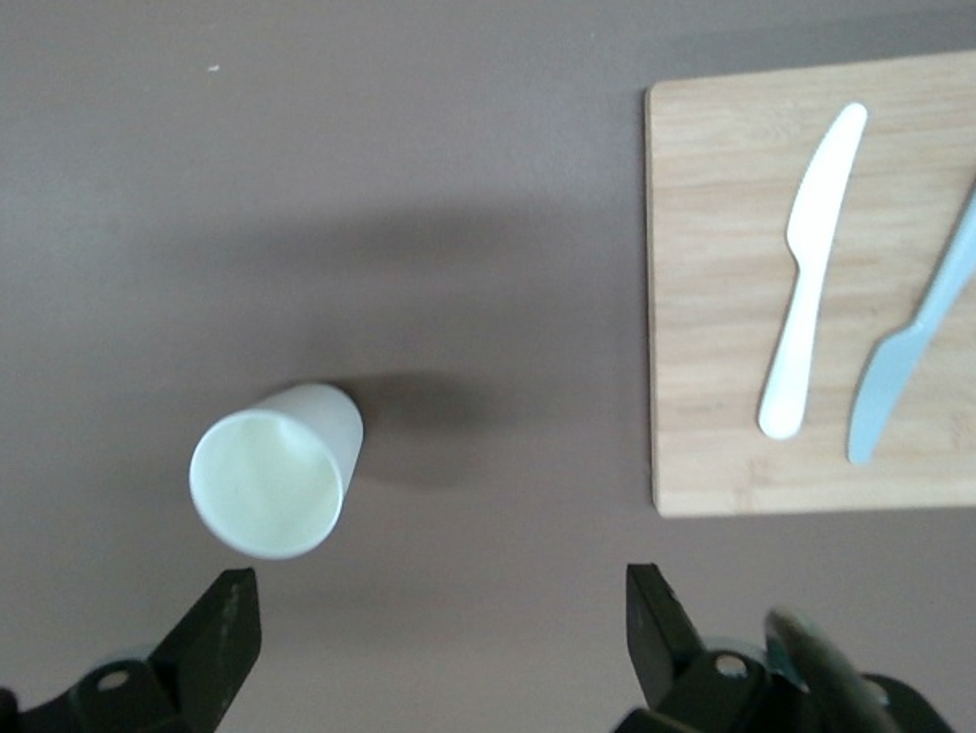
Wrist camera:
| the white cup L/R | left |
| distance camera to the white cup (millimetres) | 358 |
